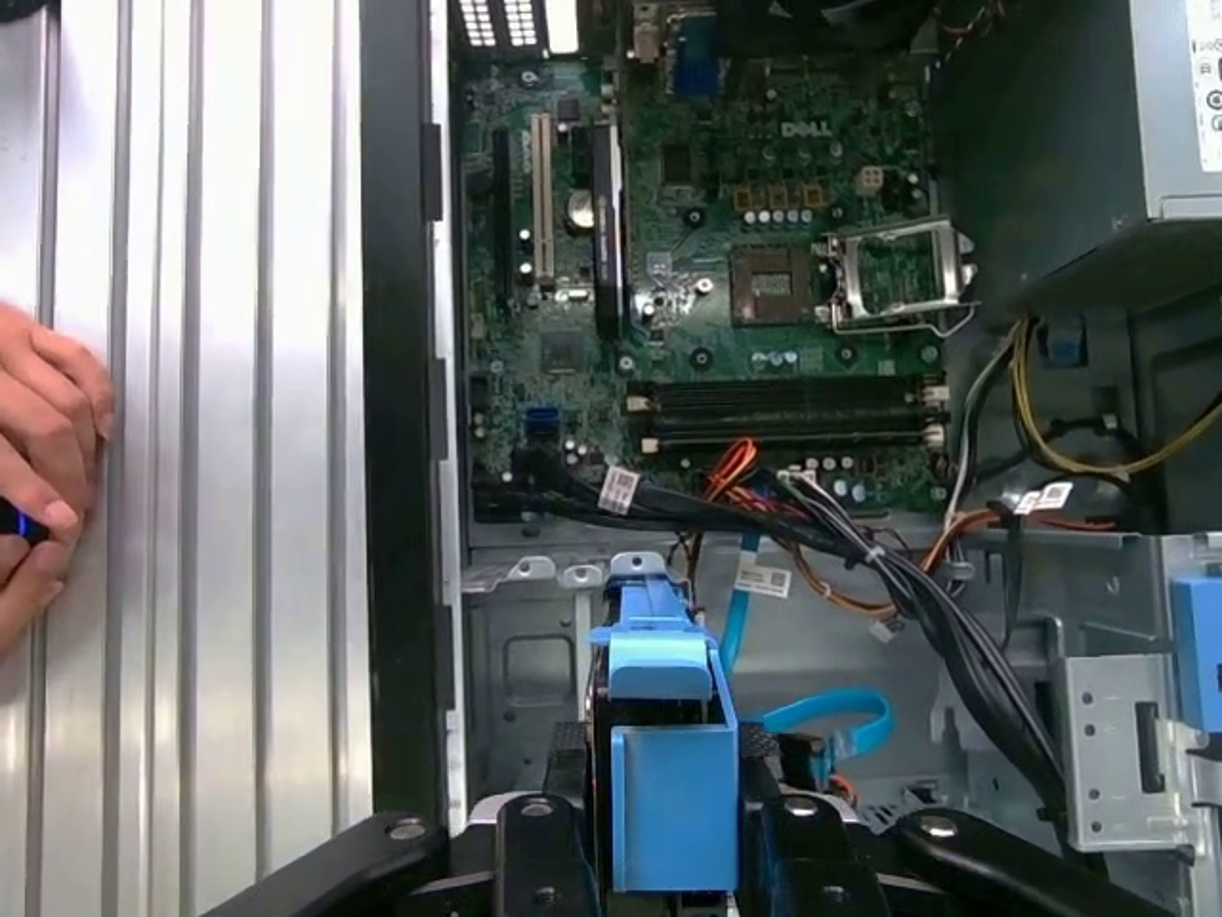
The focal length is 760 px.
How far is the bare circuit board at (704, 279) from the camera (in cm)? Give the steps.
True span ≈ 20.5 cm
Endpoints: (701, 71), (707, 466)
Span in pixels = √((707 − 701)² + (466 − 71)²) = 395 px
Depth = focal length × true span / span in pixels = 760 × 20.5 / 395 = 39.4 cm
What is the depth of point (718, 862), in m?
0.12
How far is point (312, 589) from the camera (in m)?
0.40
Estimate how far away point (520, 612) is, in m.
0.40
